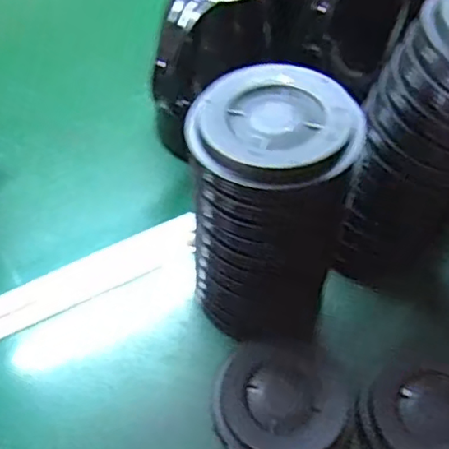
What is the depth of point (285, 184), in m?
0.456
